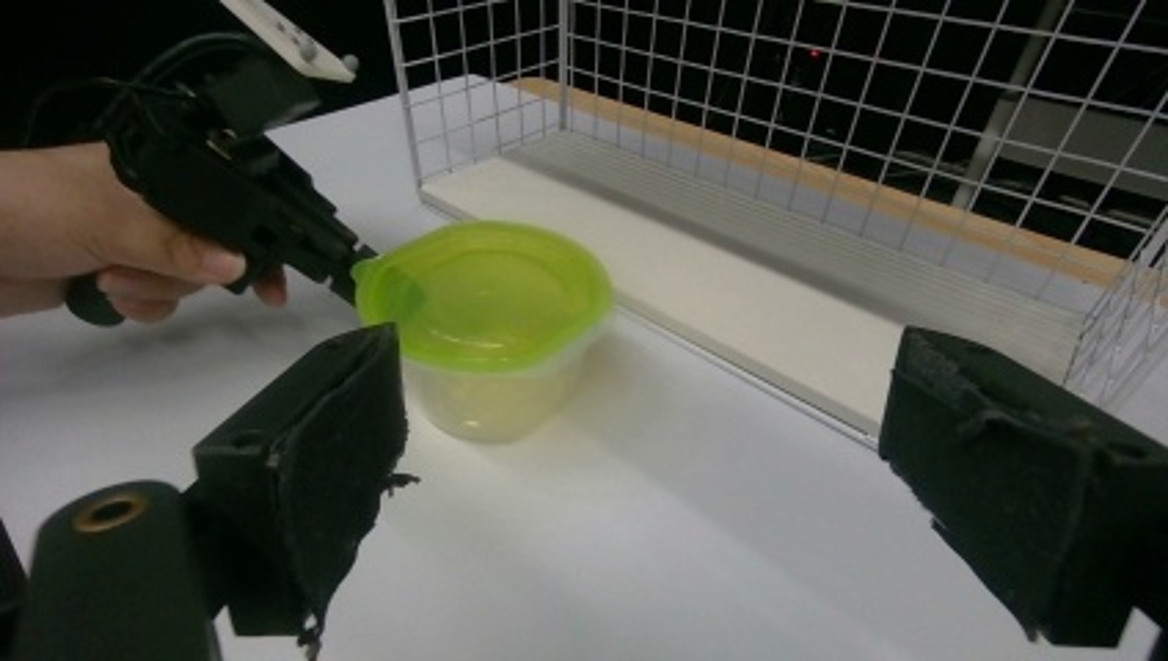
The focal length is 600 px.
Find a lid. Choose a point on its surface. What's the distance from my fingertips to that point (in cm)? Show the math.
Where the fingertips would meet: at (629, 376), depth ≈ 11.2 cm
Lid: at (491, 290), depth ≈ 27.0 cm
Forward = object depth − fingertip depth = 27.0 − 11.2 = 15.8 cm
Right of the fingertips ≈ -5.0 cm
Down from the fingertips ≈ -2.7 cm
Straight-line distance = √(forward² + right² + down²) = √(15.8² + (-5.0)² + (-2.7)²) = 16.8 cm
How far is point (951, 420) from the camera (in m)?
0.078
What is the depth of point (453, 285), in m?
0.271
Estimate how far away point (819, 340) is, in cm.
30.8
